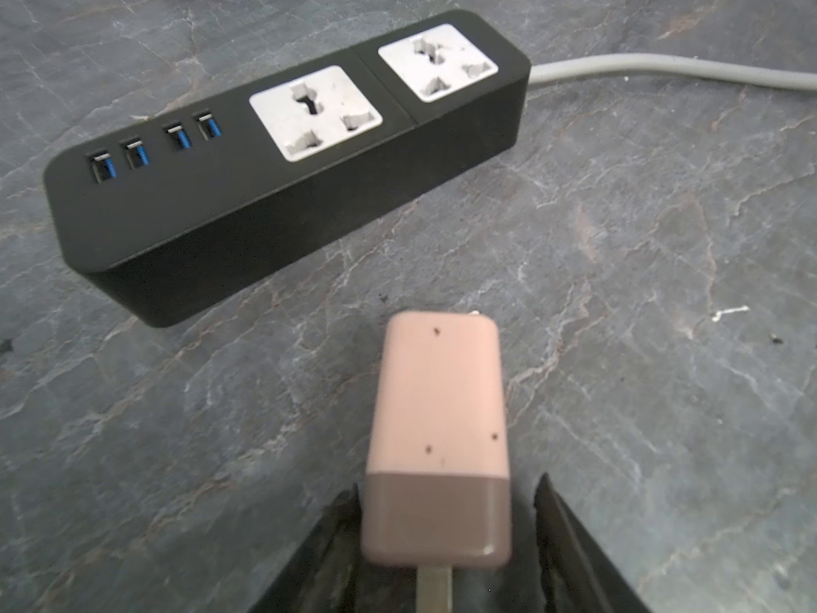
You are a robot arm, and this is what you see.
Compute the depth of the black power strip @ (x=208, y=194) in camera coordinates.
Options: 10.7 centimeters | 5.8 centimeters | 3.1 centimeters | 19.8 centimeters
10.7 centimeters
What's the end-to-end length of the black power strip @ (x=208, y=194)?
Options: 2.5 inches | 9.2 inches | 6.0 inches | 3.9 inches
6.0 inches
